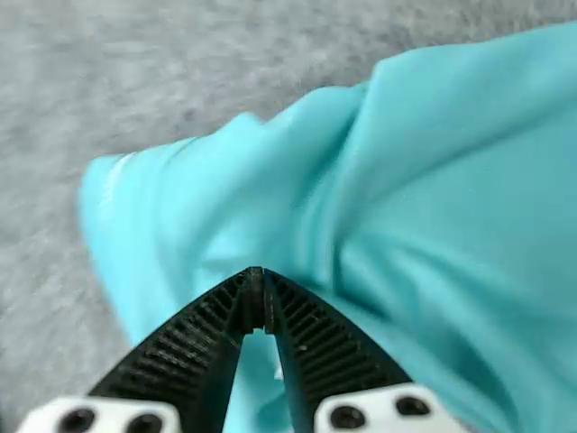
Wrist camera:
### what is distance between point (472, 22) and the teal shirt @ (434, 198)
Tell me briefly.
About 58 mm, straight-line.

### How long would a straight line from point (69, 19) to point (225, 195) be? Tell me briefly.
~84 mm

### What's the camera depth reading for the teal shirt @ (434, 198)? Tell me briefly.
It's 127 mm away.

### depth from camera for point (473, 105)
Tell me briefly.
Point (473, 105) sits about 119 mm away.

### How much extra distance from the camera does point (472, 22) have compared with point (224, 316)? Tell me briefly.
23 mm more distance.

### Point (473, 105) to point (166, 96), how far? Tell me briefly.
Somewhere around 99 mm.

